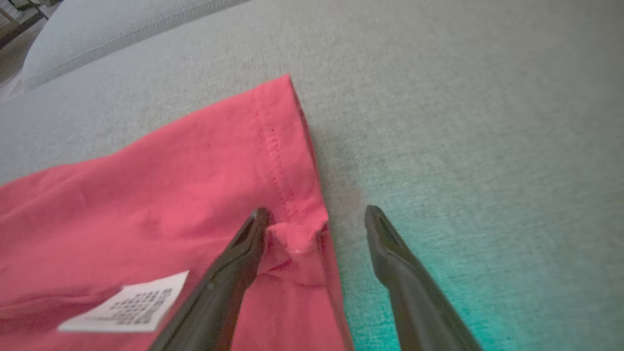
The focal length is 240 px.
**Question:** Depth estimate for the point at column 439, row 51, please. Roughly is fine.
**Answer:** 6 inches

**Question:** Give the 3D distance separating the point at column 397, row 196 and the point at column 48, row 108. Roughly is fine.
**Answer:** 12 inches

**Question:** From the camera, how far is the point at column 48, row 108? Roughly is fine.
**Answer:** 8 inches

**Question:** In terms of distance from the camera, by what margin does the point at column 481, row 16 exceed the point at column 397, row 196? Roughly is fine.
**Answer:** 2 inches

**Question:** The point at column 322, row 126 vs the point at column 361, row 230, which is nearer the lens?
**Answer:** The point at column 361, row 230

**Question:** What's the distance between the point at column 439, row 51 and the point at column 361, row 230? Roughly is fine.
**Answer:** 5 inches

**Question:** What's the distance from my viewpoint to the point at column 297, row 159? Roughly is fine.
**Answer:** 4 inches

